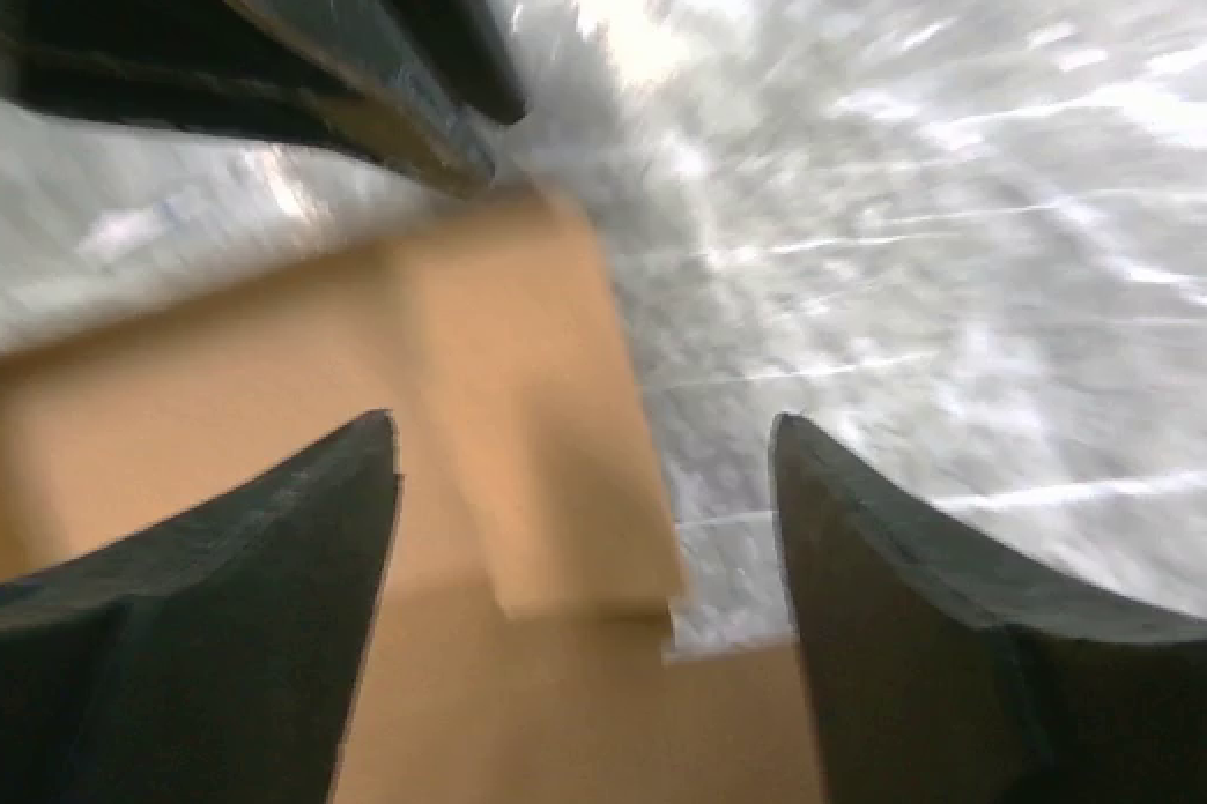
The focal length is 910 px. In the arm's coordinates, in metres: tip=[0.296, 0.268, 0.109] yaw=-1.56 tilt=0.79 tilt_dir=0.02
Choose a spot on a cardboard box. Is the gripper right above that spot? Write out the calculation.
Cardboard box: pixel (100, 430)
Going straight down, the gripper lands at: (592, 390)
Gap right in the picture ~ -0.138 m
Gap up in the picture ~ -0.021 m
Picture right, in the arm's axes = (cos(yaw), sin(yaw)) = (cos(-1.56), sin(-1.56)) = (0.011, -1.000)
Picture up, in the arm's axes = (-sin(yaw), cos(yaw)) = (1.000, 0.011)
Move = gap right * picture right + gap up * picture up = -0.138 * (0.011, -1.000) + (-0.021) * (1.000, 0.011) = (-0.023, 0.138) m
New position = tip + move = (0.296, 0.268) + (-0.023, 0.138) = (0.273, 0.406) m
Distance to move = sqrt((-0.023)**2 + 0.138**2) = 0.140 m
Lined up (within 0.02 m)? 0.140 >= 0.02, so no
